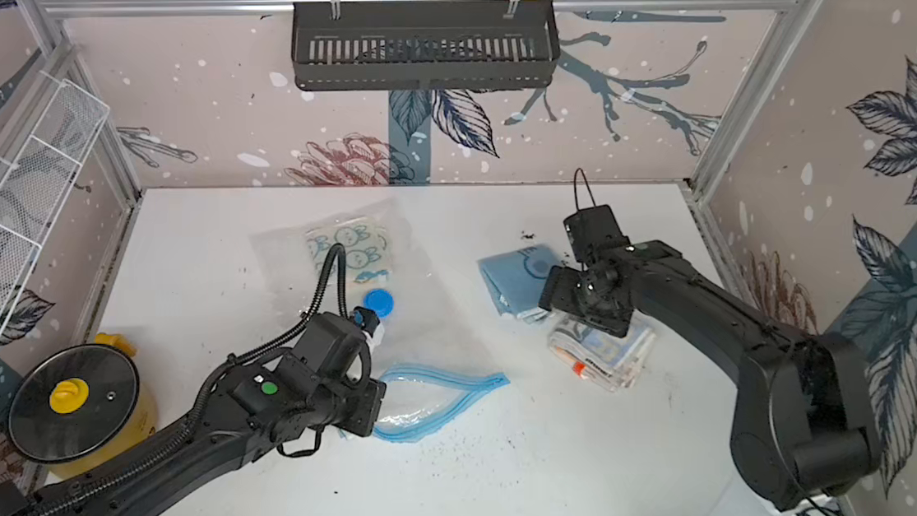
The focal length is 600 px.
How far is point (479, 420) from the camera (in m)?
0.918
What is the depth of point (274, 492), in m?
0.863
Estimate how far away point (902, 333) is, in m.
0.755
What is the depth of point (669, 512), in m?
0.839
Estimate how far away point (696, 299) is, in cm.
58.8
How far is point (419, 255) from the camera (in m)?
1.108
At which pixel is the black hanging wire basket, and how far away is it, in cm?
(336, 45), 95.4 cm
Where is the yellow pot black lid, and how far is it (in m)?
(73, 399), 0.790 m
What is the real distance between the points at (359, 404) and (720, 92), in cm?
88.2
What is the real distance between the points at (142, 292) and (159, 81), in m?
0.384
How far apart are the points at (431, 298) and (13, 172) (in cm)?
66.0
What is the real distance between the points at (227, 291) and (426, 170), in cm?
47.9
